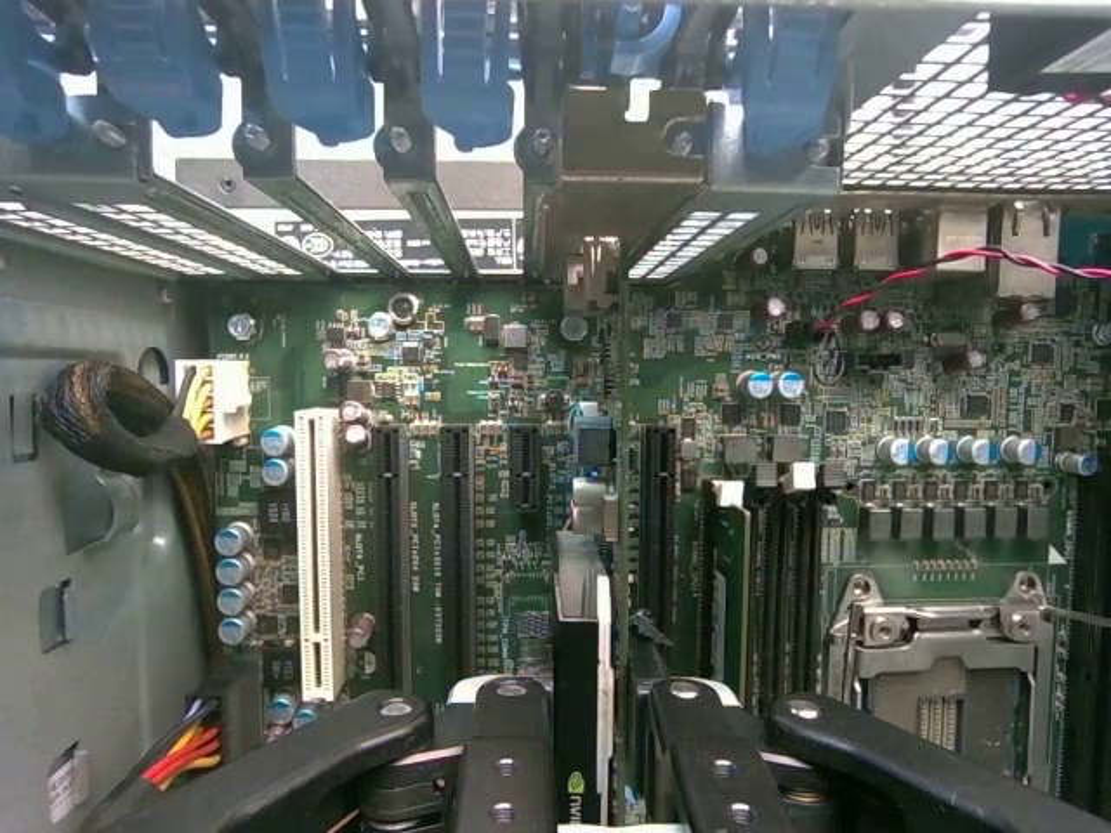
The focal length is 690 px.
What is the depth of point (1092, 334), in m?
0.216
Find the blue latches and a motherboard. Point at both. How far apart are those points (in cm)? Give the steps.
Blue latches: pixel (471, 68), depth ~ 8.5 cm
Motherboard: pixel (523, 356), depth ~ 20.9 cm
Gap across the image ~ 2.4 cm
Depth gap = 20.9 - 8.5 = 12.4 cm
Distance = sqrt(gap across the image**2 + depth gap**2) = sqrt(2.4**2 + 12.4**2) = 12.6 cm
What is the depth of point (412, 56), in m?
0.088
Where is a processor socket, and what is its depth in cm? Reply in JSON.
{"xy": [936, 669], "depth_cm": 21.9}
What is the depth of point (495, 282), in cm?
20.8
